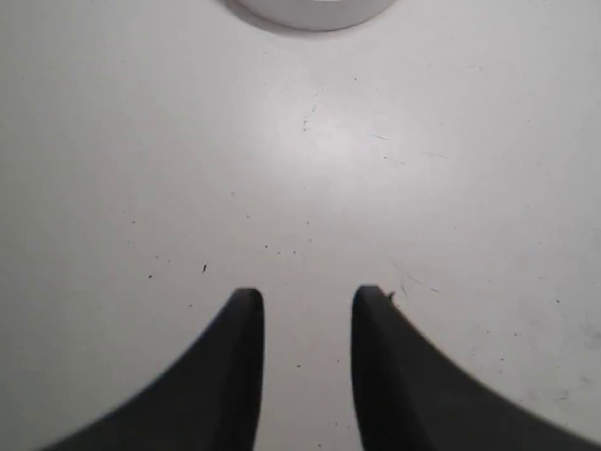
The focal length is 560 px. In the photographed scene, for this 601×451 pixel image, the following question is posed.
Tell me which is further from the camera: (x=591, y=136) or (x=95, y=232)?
(x=591, y=136)

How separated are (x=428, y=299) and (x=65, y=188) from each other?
0.21m

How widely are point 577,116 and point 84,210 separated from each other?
309 millimetres

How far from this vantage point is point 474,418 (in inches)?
2.75

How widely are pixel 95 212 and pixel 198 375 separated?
0.25m

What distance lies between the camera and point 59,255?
1.002ft

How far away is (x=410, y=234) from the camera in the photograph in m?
0.33

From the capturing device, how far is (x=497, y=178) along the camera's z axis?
0.35 meters

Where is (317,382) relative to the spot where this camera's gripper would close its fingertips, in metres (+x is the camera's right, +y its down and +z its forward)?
(0.007, 0.062, 0.186)

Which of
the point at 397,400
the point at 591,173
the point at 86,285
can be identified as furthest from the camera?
the point at 591,173

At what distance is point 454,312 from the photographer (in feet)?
1.07

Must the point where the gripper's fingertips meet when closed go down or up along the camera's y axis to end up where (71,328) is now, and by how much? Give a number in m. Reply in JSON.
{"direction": "down", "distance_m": 0.031}

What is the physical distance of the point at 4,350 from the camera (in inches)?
11.52

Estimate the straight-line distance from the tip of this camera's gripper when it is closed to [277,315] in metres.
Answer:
0.19

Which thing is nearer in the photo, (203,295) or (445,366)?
(445,366)

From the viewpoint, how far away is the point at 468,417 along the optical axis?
0.07 m

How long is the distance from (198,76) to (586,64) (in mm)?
255

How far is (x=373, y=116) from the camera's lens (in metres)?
0.35

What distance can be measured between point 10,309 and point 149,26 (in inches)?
7.08

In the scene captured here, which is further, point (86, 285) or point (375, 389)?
point (86, 285)

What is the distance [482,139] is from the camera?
352 millimetres

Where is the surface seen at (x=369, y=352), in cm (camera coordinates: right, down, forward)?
(1.2, 2.2, 10.0)

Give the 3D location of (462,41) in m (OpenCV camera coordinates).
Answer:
(0.106, -0.121, 0.365)

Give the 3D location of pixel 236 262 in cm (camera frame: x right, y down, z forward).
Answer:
(-3.6, 2.0, 31.7)

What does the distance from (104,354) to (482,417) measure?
0.862 ft

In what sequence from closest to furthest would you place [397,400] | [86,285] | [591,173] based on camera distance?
[397,400], [86,285], [591,173]

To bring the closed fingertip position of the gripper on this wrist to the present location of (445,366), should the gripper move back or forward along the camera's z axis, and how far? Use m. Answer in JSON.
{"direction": "back", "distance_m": 0.037}
